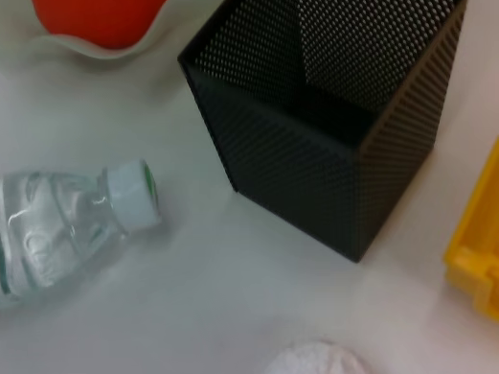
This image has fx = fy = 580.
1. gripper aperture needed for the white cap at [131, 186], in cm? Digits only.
2.1
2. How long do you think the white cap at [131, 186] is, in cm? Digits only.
3.2
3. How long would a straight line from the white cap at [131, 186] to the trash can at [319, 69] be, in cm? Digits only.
11.1
